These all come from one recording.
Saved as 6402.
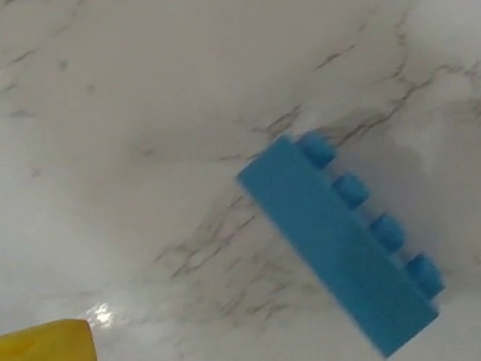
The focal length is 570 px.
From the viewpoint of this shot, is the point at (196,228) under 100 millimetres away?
no

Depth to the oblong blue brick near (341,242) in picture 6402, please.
I'd say 153 millimetres.

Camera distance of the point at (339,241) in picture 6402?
Its depth is about 153 millimetres.

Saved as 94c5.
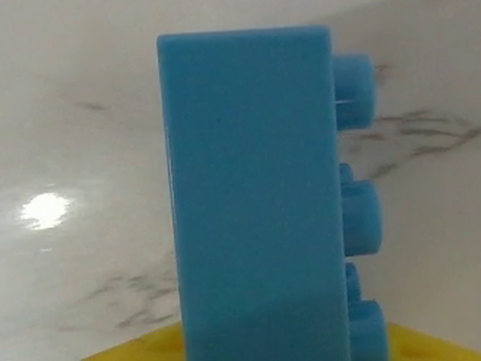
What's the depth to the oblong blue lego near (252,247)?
The camera is 67 millimetres from the oblong blue lego near (252,247).

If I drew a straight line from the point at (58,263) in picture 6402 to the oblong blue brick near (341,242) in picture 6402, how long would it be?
Around 111 millimetres, point to point.

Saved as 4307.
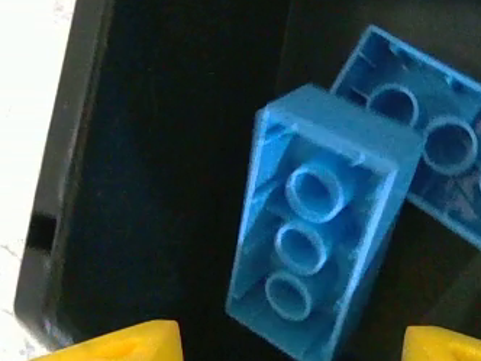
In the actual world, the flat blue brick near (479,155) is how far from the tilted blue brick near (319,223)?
Around 40 millimetres.

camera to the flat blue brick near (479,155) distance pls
128 millimetres.

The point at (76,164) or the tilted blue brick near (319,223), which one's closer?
The point at (76,164) is closest.

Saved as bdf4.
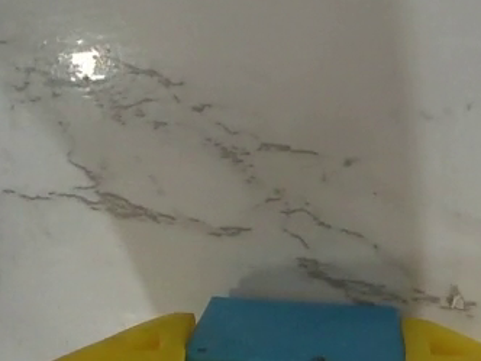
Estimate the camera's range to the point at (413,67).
About 85 millimetres from the camera.

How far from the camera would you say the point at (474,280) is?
The camera is 90 millimetres from the point at (474,280).

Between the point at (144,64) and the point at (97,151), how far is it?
I'd say 18 millimetres.

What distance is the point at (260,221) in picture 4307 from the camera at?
About 136 millimetres.

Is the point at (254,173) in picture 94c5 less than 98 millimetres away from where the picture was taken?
yes

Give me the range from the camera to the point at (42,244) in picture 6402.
About 215 millimetres.

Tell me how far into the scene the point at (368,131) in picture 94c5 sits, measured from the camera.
I'd estimate 100 millimetres.

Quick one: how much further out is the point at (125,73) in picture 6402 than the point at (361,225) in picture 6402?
Looks like 53 millimetres.

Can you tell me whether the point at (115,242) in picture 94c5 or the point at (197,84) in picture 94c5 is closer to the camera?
That would be the point at (197,84) in picture 94c5.

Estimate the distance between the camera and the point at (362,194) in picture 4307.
Depth: 124 millimetres.

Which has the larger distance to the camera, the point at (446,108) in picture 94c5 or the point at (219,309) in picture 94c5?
The point at (446,108) in picture 94c5 is further away.

